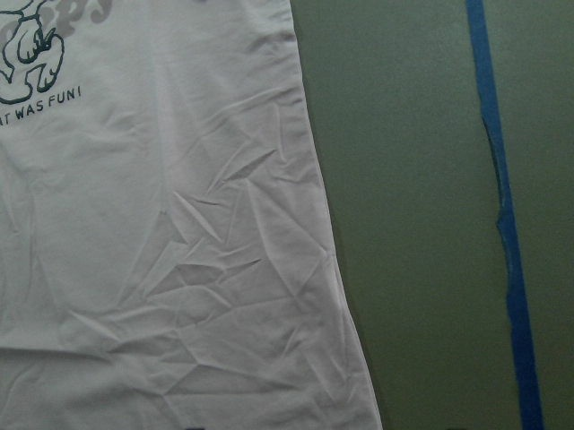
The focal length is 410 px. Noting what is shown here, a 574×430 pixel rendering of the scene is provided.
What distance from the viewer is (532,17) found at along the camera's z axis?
251 mm

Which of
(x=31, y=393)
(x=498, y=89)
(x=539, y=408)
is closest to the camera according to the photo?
(x=539, y=408)

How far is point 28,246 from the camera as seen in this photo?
0.330m

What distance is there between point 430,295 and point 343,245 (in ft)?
0.190

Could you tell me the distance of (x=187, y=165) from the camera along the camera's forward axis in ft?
0.990

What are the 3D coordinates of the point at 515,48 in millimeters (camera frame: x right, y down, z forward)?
(138, -100, 251)

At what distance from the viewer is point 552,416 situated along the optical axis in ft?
0.681

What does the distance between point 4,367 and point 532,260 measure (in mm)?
368

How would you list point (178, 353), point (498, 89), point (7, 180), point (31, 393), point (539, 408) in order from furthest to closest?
point (7, 180) → point (31, 393) → point (178, 353) → point (498, 89) → point (539, 408)

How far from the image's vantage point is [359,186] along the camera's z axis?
262mm

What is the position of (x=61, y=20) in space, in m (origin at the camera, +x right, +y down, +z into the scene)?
(-0.206, -0.176, 0.375)

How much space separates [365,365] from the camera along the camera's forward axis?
9.38 inches

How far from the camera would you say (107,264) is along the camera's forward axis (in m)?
0.304

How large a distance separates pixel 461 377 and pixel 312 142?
165mm

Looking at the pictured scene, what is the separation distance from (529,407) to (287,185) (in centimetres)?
18.3

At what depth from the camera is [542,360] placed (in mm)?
214

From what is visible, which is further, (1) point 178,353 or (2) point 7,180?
(2) point 7,180

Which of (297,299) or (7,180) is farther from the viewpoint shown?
(7,180)

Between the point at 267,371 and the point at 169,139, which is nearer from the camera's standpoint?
the point at 267,371

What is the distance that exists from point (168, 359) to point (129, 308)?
47mm

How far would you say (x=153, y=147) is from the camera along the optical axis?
12.37 inches

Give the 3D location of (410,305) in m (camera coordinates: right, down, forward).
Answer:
(0.070, 0.053, 0.239)

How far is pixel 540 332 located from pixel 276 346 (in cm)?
14.6
